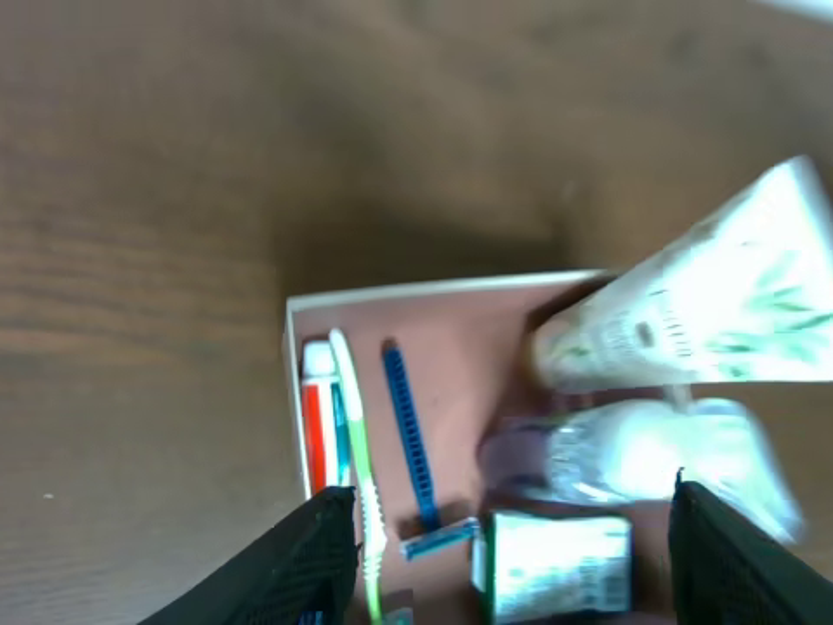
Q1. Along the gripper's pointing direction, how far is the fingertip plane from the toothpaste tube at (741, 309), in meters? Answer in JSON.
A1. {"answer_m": 0.122}

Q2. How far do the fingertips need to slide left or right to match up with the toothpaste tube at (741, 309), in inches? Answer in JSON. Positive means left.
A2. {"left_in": -3.6}

